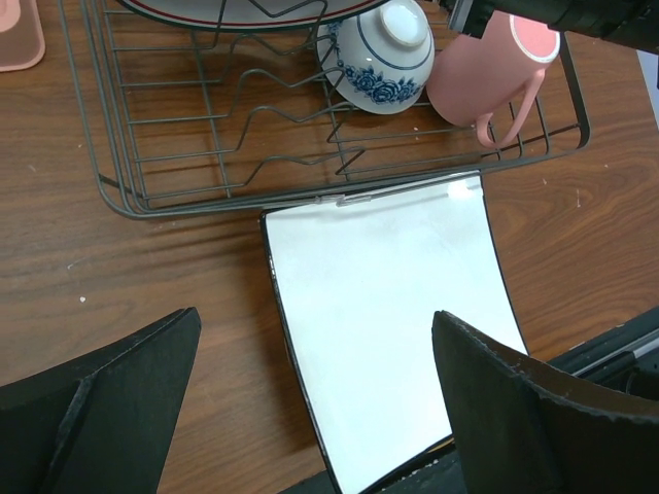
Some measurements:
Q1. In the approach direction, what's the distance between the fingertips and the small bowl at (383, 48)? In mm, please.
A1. Along the tool axis, the small bowl at (383, 48) sits beyond the tool tip by 276 mm.

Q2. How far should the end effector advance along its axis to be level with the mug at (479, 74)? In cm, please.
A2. The forward distance from the fingertips along the gripper's pointing direction to the mug at (479, 74) is 27.6 cm.

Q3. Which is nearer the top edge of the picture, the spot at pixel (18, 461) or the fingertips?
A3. The fingertips are nearer the top of the picture than the spot at pixel (18, 461).

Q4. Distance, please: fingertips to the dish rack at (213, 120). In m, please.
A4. The gap from the gripper tips to the dish rack at (213, 120) is around 0.263 m.

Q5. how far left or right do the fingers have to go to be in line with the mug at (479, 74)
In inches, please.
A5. The lateral shift required before the jaws line up with the mug at (479, 74) is 5.5 in to the right.

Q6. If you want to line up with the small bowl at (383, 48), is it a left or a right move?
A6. Relative to the end effector, the small bowl at (383, 48) falls on the right.

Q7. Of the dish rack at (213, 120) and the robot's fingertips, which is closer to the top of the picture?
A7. The dish rack at (213, 120) is closer to the top edge than the robot's fingertips.

